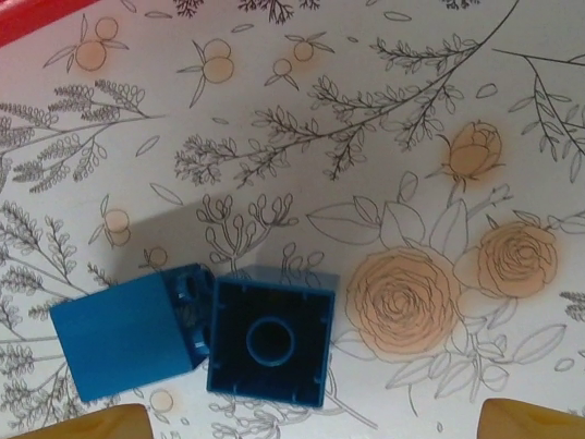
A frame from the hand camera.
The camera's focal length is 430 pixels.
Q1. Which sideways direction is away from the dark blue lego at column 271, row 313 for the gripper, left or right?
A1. right

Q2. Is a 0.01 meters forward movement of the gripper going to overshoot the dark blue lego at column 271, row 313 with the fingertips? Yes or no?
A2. no

